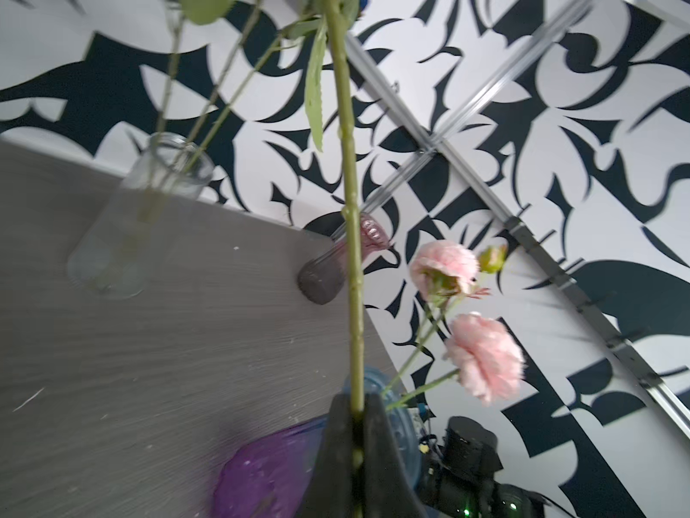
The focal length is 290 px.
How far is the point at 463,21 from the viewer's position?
59.8 centimetres

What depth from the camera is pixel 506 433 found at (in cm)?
68.3

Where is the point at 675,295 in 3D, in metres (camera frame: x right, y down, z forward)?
(0.647, 0.068, 0.546)

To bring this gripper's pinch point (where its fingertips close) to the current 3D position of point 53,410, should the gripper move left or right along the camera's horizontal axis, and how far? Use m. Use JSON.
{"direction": "left", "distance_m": 0.279}

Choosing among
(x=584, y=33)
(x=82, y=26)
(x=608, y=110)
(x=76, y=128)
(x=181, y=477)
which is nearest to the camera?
(x=181, y=477)

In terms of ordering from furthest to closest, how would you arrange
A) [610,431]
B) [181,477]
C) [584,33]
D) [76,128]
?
[584,33] → [610,431] → [76,128] → [181,477]

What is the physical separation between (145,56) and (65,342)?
37.9 centimetres

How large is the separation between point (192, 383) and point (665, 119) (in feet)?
3.260

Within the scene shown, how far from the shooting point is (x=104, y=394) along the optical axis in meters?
0.321

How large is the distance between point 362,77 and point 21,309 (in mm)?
629

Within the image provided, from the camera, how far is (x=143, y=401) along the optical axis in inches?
13.52

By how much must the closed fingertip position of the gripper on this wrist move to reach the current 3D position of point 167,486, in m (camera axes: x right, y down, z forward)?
(-0.187, 0.173, 0.219)

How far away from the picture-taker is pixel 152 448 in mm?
325

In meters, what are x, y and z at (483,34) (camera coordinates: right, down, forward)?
(0.323, -0.491, 0.644)

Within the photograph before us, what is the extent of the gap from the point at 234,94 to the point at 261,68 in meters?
0.066

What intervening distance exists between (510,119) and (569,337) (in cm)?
53.2

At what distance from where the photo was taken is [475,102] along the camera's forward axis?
2.600 ft

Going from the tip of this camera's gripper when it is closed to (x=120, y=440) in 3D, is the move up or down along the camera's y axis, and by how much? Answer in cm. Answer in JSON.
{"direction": "down", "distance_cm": 12.5}

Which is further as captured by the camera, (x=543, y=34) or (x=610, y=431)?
(x=543, y=34)

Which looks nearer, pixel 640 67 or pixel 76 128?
pixel 76 128

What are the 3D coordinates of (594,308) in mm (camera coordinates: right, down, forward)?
(524, 96, 591)

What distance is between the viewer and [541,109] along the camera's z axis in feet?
2.342

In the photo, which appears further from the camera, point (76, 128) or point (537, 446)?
point (537, 446)

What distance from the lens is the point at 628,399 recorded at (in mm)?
570

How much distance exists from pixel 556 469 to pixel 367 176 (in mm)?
802

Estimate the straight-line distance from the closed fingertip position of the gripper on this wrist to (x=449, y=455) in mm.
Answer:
406

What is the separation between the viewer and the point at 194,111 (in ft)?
1.682
